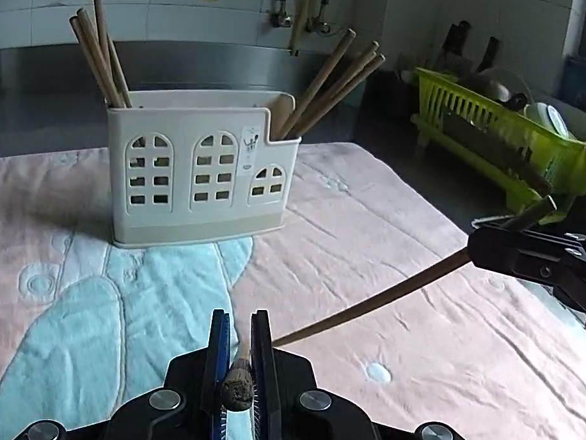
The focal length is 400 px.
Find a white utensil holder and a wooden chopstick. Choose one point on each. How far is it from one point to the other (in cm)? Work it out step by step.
White utensil holder: pixel (197, 170), depth: about 37.0 cm
Wooden chopstick: pixel (357, 72), depth: about 35.0 cm
Gap across the image: about 18.0 cm
Depth gap = 37.0 - 35.0 = 2.0 cm
Distance = sqrt(gap across the image^2 + depth gap^2) = sqrt(18.0^2 + 2.0^2) = 18.1 cm
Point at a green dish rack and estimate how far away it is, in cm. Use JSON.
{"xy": [570, 167], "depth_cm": 59.0}
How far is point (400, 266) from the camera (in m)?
0.414
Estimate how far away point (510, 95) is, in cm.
72.2
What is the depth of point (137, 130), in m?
0.330
